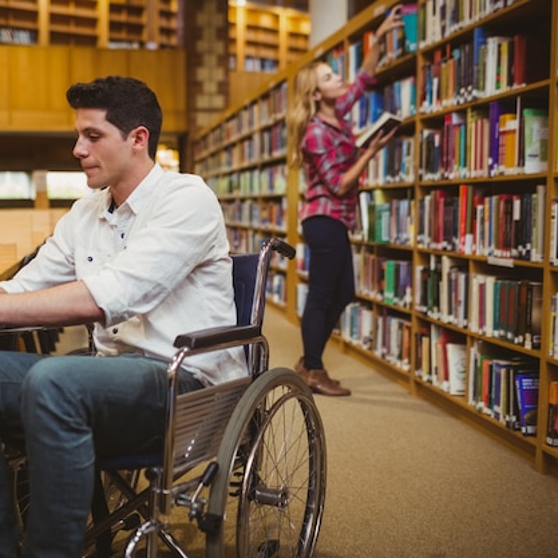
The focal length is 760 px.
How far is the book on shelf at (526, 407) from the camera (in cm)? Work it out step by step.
Endpoints: (526, 372), (526, 435)
Real size ≈ 23.0 cm
Size in pixels = 435 − 372 = 63 px
Depth = focal length × real size / size in pixels = 760 × 23.0 / 63 = 277.5 cm
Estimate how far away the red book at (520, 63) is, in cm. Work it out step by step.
Endpoints: (519, 34), (519, 86)
Real size ≈ 19.8 cm
Size in pixels = 86 − 34 = 52 px
Depth = focal length × real size / size in pixels = 760 × 19.8 / 52 = 289.4 cm
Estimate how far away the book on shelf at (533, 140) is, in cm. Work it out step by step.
Endpoints: (534, 108), (536, 173)
Real size ≈ 23.6 cm
Size in pixels = √((536 − 534)² + (173 − 108)²) = 65 px
Depth = focal length × real size / size in pixels = 760 × 23.6 / 65 = 275.9 cm
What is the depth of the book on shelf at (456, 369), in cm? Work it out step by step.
Endpoints: (456, 343), (456, 395)
Real size ≈ 22.9 cm
Size in pixels = 395 − 343 = 52 px
Depth = focal length × real size / size in pixels = 760 × 22.9 / 52 = 334.7 cm
